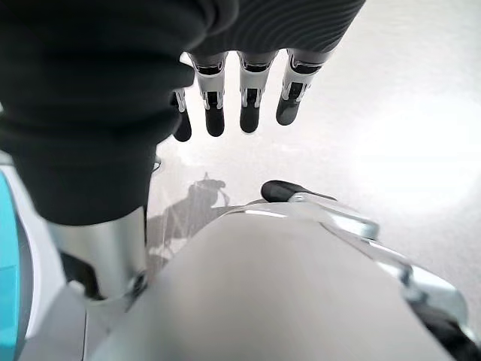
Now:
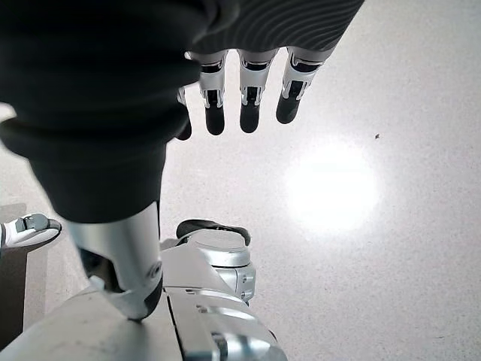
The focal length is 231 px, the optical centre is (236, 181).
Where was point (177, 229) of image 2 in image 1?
[262, 184]
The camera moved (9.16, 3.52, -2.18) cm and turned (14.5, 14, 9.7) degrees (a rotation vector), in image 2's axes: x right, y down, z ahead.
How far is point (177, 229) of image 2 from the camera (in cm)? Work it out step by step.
Match in image 1: (262, 184)
Lens distortion: small
Without the rotation = (262, 184) rotated by (-14.5, -14, -9.7) degrees = (210, 244)
Shift in x = 210 − 177 = 33 px
Pixels from centre = 210 − 236 = -26 px
Depth = (focal length × move right − pixels from centre × move ahead) / shift = (231 × 9.16 − (-26) × (-2.18)) / 33 = (2115.96 − 56.68) / 33 = 2059.28 / 33 = 62.4 cm
